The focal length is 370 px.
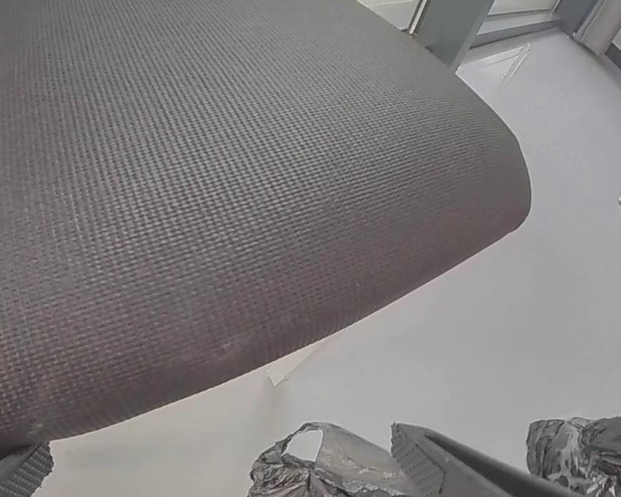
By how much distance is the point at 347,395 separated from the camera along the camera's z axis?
54.5cm

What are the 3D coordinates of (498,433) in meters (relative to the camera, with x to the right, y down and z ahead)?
(0.329, 0.301, 0.572)

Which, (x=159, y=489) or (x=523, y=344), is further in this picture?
(x=523, y=344)

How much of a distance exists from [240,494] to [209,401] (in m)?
0.14

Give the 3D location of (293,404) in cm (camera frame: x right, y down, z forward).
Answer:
(-1.8, 22.7, 51.8)

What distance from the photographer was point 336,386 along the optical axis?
54.9 cm

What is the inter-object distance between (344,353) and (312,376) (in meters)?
0.07

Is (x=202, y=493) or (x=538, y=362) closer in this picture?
(x=202, y=493)

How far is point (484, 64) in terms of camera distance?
49.94 inches

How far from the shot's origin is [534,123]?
3.705 feet

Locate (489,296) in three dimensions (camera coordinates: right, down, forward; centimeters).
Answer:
(35.0, 9.0, 70.7)

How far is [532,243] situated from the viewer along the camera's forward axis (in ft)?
2.68

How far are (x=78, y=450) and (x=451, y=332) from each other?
626 millimetres

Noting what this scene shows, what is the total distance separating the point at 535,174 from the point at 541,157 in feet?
0.35

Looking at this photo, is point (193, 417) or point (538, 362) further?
point (538, 362)

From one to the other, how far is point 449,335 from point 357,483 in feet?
1.38

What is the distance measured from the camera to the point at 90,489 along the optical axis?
37.9cm

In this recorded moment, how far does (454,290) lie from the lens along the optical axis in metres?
0.69

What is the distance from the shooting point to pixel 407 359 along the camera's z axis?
0.60 metres

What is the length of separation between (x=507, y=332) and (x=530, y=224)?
12.42 inches

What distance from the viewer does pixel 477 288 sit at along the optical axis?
711 millimetres
